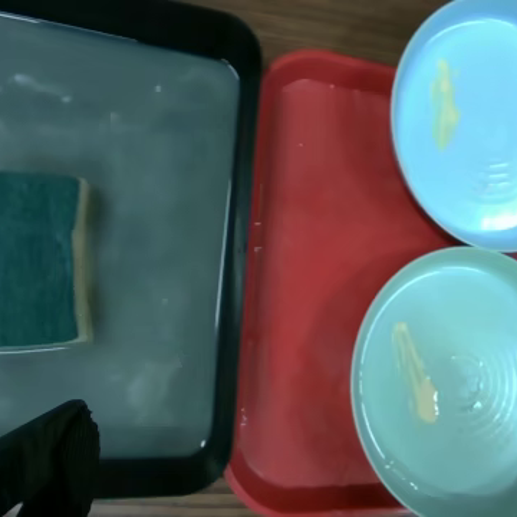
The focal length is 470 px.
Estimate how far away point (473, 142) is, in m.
0.36
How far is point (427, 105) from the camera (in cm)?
34.3
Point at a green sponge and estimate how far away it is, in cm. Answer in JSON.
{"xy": [28, 313], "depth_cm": 23.5}
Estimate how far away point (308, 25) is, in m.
0.34
